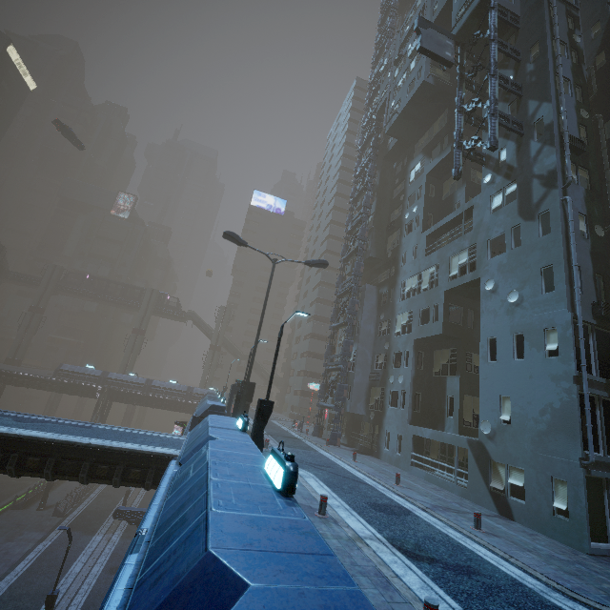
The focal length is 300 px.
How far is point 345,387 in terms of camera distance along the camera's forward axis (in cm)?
2697

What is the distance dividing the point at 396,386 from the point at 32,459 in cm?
2116

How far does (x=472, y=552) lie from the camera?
8906mm

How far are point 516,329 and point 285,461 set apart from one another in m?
15.0

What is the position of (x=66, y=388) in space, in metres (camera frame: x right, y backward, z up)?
(-33.20, -42.41, -11.60)

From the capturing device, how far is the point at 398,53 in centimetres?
3186

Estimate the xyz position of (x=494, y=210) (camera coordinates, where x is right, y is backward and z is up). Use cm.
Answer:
(1149, -1852, 576)

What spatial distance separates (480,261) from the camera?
720 inches

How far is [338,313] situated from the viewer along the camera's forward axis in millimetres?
33219

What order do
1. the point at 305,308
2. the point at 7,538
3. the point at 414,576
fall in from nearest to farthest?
the point at 414,576 < the point at 7,538 < the point at 305,308

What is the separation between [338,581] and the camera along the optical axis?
248 cm

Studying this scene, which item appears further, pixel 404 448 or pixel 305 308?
pixel 305 308

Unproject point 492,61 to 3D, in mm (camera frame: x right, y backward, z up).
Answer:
(11178, -18203, 14534)

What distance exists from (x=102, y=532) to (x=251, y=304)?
54324 mm

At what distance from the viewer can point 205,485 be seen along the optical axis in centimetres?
432

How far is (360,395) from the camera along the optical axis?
26844mm

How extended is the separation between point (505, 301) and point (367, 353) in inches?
540

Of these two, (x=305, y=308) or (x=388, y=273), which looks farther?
(x=305, y=308)

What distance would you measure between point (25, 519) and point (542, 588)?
135 feet

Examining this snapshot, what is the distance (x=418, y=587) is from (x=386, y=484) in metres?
9.43

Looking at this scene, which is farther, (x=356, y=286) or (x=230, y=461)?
(x=356, y=286)

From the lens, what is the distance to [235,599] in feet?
7.25

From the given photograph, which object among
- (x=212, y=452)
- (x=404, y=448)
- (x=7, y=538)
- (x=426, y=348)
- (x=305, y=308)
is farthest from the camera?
(x=305, y=308)
